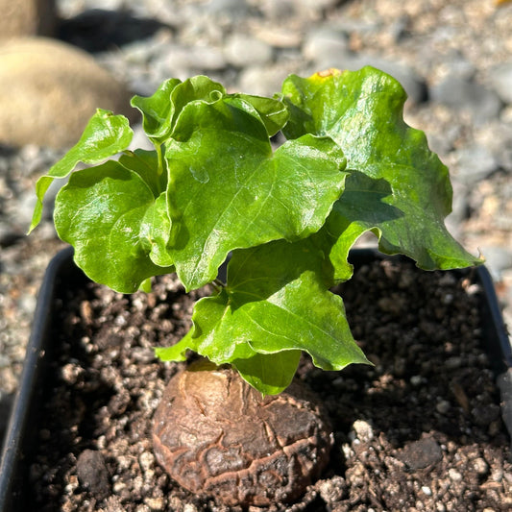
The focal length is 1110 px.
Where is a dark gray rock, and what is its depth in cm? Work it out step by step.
Position in the image: (468, 97)
Edges: (434, 85), (500, 109)
Apparent size = sqrt((500 - 434)^2 + (109 - 85)^2) = 70 px
Real size: about 2.6 cm
Distance from the camera = focal length * real size / apparent size = 1110 * 2.6 / 70 = 41.2 cm
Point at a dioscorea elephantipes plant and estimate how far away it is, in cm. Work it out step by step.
Position in the image: (265, 248)
Edges: (215, 494), (292, 75)
Apparent size = sqrt((292 - 215)^2 + (494 - 75)^2) = 426 px
Real size: about 7.0 cm
Distance from the camera = focal length * real size / apparent size = 1110 * 7.0 / 426 = 18.2 cm
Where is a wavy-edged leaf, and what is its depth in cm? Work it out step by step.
Position in the image: (382, 162)
Edges: (323, 74), (442, 268)
Apparent size = sqrt((442 - 323)^2 + (268 - 74)^2) = 228 px
Real size: about 3.9 cm
Distance from the camera = focal length * real size / apparent size = 1110 * 3.9 / 228 = 19.0 cm
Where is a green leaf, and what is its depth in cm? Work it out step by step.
Position in the image: (272, 318)
Edges: (158, 353), (343, 306)
Apparent size = sqrt((343 - 158)^2 + (353 - 306)^2) = 191 px
Real size: about 3.1 cm
Distance from the camera = focal length * real size / apparent size = 1110 * 3.1 / 191 = 18.0 cm
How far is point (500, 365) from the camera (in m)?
0.222
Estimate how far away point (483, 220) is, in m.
0.347
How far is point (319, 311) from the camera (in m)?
0.180
